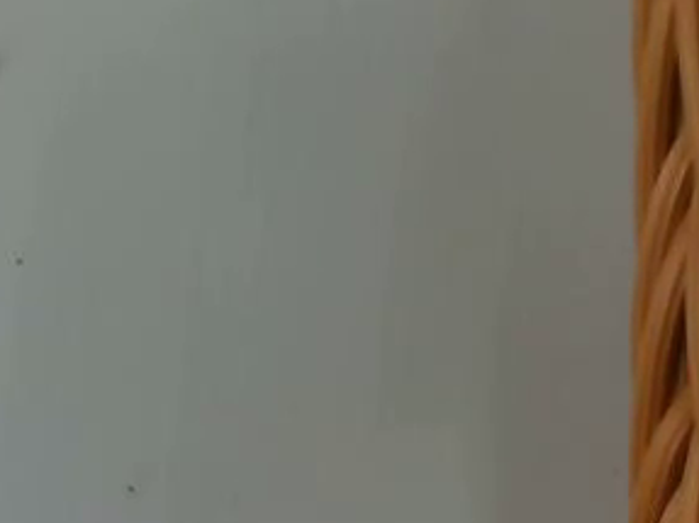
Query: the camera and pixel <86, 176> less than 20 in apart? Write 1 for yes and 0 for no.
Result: 1
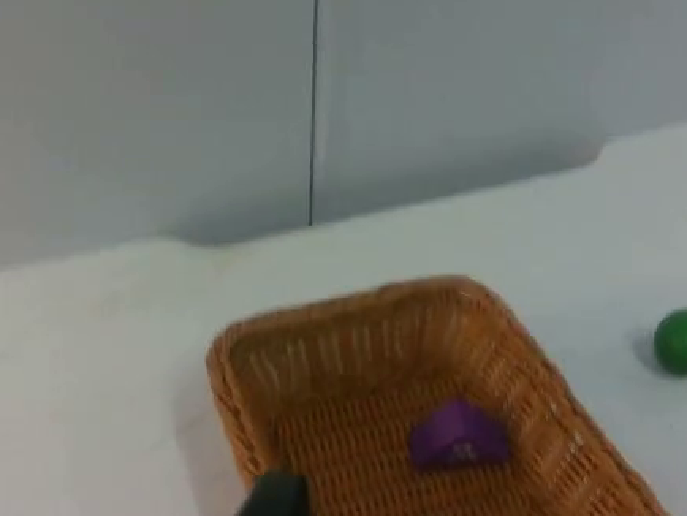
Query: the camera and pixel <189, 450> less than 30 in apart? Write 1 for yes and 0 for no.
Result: 1
